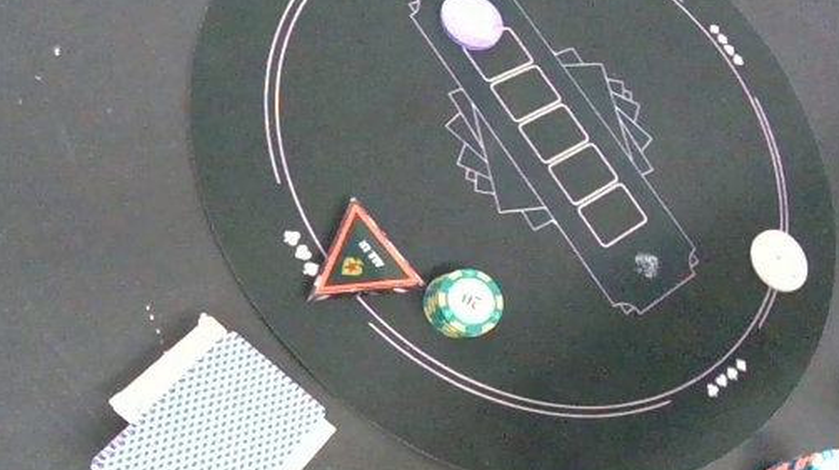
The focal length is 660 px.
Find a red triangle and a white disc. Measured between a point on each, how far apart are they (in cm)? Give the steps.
Red triangle: at (364, 262), depth ≈ 38.0 cm
White disc: at (779, 262), depth ≈ 48.3 cm
Gap in the image plane ≈ 29.9 cm
Depth gap = 48.3 − 38.0 = 10.3 cm
Distance = √(gap in the image plane² + depth gap²) = √(29.9² + 10.3²) = 31.6 cm
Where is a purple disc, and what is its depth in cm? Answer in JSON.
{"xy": [472, 20], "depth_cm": 46.6}
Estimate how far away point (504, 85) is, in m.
0.46
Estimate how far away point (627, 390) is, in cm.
41.6
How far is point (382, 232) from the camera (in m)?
0.40
